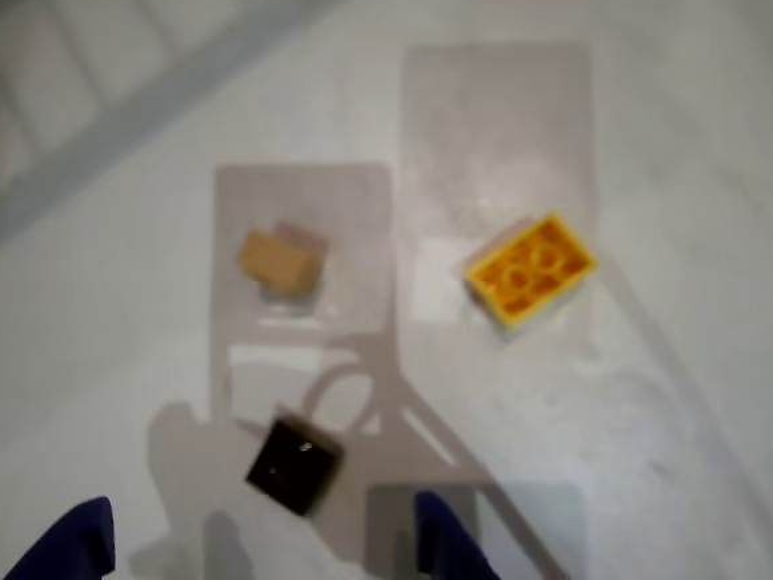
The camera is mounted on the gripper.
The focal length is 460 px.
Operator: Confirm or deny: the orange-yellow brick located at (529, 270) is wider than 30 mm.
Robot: no
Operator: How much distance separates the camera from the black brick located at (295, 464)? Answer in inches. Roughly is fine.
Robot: roughly 4 in
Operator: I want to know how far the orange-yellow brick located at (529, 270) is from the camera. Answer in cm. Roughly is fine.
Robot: roughly 10 cm
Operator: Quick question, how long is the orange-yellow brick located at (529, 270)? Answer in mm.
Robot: roughly 24 mm
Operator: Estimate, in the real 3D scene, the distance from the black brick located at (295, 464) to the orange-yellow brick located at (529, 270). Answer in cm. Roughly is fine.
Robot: roughly 7 cm
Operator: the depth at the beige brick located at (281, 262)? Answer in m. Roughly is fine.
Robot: roughly 0.10 m
